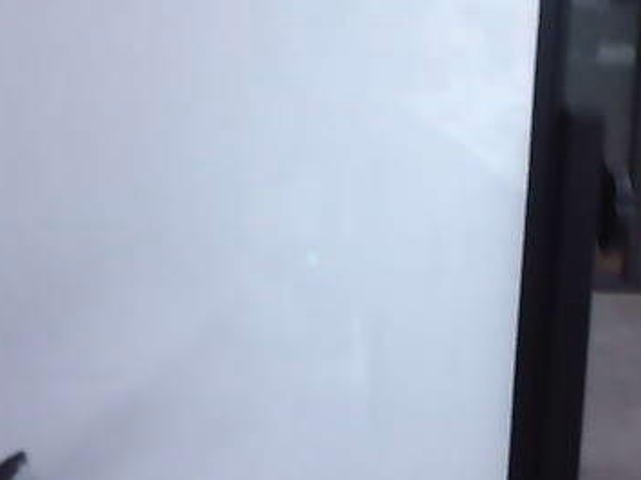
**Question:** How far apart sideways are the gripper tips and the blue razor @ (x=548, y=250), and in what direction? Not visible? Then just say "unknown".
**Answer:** unknown

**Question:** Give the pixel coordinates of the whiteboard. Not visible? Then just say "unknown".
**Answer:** (x=170, y=161)

